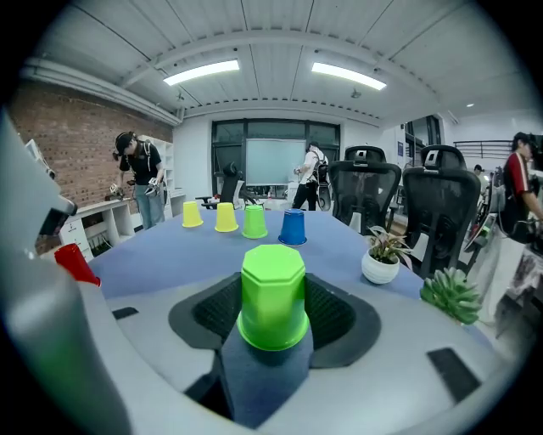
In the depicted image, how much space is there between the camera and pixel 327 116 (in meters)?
2.690

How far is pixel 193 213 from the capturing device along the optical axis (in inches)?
15.36

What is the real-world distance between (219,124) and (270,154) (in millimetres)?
1752

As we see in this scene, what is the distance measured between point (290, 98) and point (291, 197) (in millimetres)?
2402

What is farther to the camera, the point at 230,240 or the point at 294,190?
the point at 294,190

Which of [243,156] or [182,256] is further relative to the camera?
[243,156]

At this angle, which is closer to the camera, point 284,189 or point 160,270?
point 160,270

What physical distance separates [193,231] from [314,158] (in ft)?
7.017

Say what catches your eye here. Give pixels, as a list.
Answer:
- white ceiling (271, 43)
- large dark-framed window (277, 161)

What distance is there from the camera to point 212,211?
0.593 meters

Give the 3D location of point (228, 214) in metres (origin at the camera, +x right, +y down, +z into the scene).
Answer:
(-0.136, 0.005, 0.368)

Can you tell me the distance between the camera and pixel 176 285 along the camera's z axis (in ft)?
0.508

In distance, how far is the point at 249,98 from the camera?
8.124 feet

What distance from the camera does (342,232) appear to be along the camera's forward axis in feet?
1.206

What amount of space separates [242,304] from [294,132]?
3.856 metres

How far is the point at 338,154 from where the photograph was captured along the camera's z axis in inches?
125.76

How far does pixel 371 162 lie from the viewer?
0.664 m

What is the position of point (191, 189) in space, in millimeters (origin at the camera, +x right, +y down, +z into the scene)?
(-2256, -620, 3098)
